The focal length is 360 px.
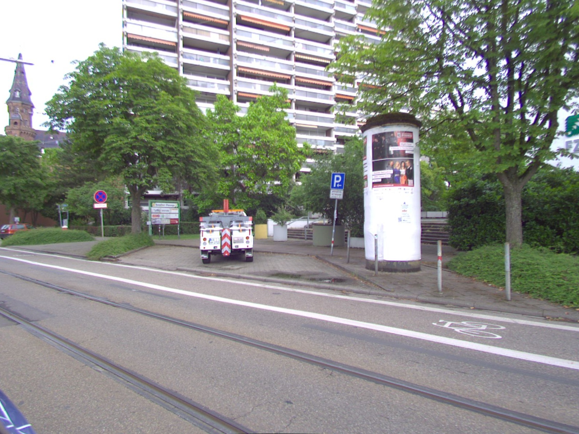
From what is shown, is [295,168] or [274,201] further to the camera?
[274,201]

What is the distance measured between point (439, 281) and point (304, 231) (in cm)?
1759

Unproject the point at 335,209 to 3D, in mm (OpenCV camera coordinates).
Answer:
(2204, -361, 17356)

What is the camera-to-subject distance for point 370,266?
10.2 meters

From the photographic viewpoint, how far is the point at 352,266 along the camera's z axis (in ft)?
36.4

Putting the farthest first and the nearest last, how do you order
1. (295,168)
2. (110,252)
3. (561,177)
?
1. (295,168)
2. (110,252)
3. (561,177)

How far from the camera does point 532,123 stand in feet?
27.2

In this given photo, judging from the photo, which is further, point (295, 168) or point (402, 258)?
point (295, 168)

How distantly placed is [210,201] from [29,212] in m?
43.0

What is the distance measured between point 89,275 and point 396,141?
373 inches

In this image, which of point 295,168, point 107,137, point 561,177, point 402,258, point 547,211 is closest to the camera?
point 402,258

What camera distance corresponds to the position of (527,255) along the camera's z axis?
805cm

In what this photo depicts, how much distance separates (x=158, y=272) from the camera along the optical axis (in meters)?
11.4

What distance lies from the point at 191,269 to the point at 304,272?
370 cm

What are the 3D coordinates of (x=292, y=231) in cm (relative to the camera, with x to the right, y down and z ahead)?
(21, 108, 2757)

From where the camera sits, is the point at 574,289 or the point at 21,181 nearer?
the point at 574,289

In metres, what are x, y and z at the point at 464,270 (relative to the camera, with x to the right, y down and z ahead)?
(4.43, 1.32, 9.27)

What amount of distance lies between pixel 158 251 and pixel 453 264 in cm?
1399

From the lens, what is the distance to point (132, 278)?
9.94m

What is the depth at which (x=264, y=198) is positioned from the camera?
3400 cm

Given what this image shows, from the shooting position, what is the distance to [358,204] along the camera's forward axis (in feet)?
51.4

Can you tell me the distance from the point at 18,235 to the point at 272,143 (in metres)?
19.8

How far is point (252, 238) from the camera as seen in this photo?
12.5 m
